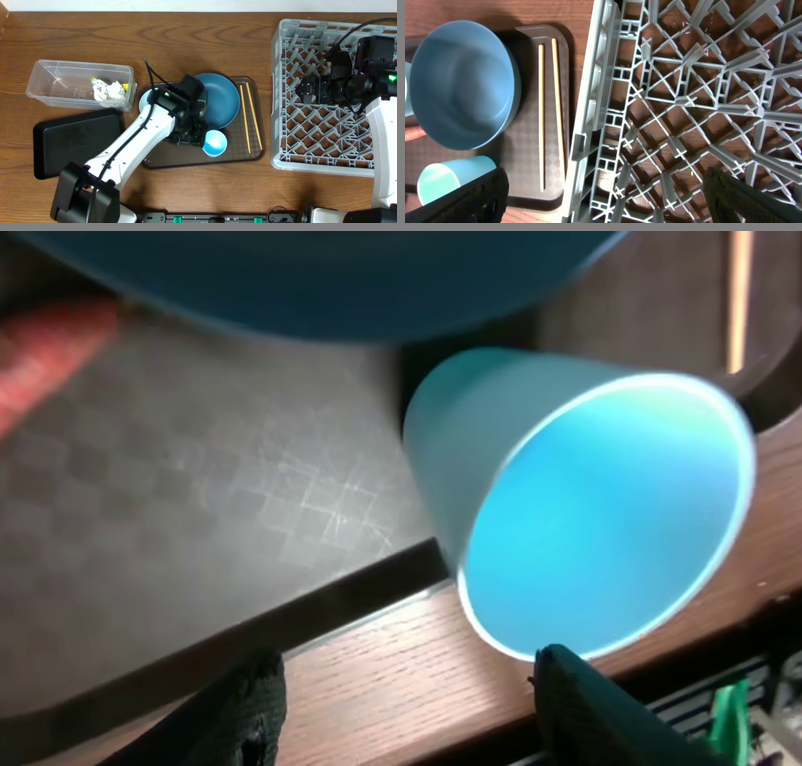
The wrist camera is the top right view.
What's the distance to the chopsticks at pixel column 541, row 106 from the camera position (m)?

0.325 m

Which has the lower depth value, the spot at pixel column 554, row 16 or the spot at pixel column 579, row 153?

the spot at pixel column 579, row 153

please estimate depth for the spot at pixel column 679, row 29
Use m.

0.277 m

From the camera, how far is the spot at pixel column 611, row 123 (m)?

0.292 m

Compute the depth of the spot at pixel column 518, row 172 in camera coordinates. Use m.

0.343 m

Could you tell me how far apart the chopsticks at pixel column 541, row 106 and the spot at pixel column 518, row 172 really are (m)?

0.122 m

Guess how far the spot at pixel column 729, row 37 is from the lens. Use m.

0.263 m

